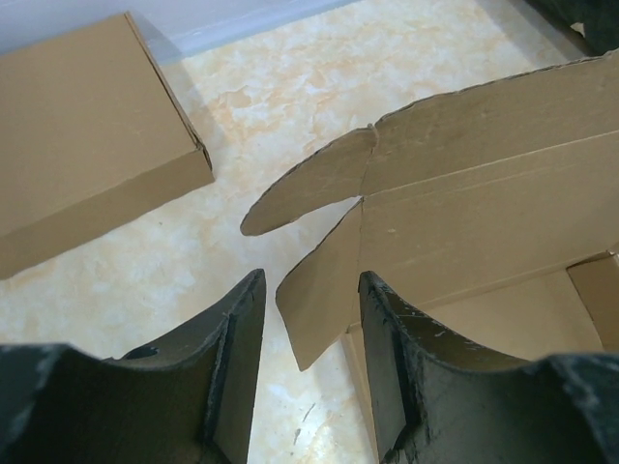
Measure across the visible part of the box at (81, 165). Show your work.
Physical size ≈ 19.7 cm
Edges: (28, 48), (110, 229)
Apparent size = √((110 − 28)² + (229 − 48)²) = 199 px
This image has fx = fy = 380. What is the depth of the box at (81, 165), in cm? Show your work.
Distance = focal length × physical size / apparent size = 380 × 19.7 / 199 = 37.6 cm
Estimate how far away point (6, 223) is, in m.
0.320
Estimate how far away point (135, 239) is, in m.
0.387
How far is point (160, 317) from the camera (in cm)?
36.6
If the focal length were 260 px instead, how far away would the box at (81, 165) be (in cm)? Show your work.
Distance = focal length × physical size / apparent size = 260 × 19.7 / 199 = 25.7 cm
